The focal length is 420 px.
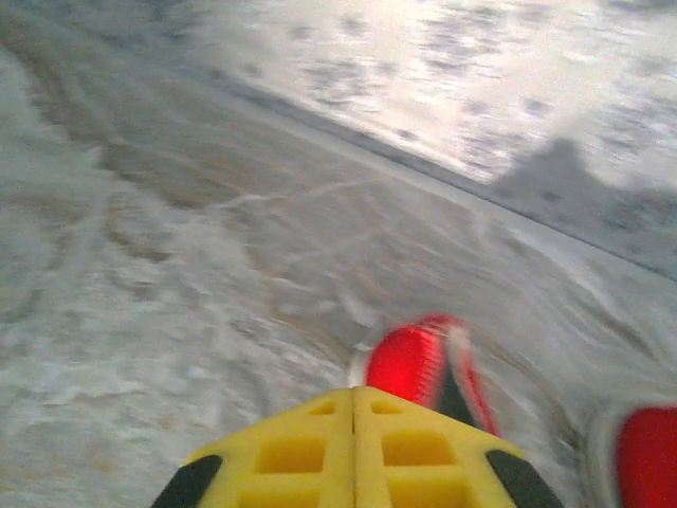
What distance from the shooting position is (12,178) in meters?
0.243

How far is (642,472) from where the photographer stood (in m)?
0.220

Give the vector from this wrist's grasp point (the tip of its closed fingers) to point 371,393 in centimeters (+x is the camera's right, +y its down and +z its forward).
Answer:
(0.4, -0.6, -0.7)

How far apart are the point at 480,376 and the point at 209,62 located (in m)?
0.281

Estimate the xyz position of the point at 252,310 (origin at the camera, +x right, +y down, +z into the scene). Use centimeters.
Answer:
(-5.4, 3.3, 24.5)

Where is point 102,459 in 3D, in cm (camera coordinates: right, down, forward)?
(-12.0, 10.2, 20.4)

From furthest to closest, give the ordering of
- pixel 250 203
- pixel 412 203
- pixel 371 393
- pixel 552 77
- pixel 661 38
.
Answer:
pixel 412 203
pixel 250 203
pixel 552 77
pixel 661 38
pixel 371 393

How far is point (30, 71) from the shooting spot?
0.269 m

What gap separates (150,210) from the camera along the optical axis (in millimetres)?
254

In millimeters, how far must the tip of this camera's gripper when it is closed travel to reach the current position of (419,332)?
114

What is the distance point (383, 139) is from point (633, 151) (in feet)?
0.515

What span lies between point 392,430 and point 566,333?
0.258 m

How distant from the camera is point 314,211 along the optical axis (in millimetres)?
276

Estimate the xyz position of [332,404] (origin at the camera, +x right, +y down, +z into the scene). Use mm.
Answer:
(-2, 29, 81)

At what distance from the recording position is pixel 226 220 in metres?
0.261

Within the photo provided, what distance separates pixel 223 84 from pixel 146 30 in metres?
0.062

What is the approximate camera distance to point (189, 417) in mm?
219

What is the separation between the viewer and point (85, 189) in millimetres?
250

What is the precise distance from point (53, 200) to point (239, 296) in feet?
0.408

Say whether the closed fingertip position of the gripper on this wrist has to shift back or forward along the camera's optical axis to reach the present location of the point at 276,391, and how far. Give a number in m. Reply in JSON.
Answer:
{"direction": "forward", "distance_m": 0.140}

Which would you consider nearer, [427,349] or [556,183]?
[427,349]

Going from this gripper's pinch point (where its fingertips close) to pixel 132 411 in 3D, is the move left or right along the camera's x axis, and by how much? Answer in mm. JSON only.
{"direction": "left", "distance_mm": 111}

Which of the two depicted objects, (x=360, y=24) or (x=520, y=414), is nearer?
(x=360, y=24)

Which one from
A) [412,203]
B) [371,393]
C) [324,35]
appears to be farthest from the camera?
[412,203]

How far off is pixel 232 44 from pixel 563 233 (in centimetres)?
27.8

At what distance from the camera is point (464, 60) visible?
9.06 inches

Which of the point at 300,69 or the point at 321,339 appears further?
the point at 300,69
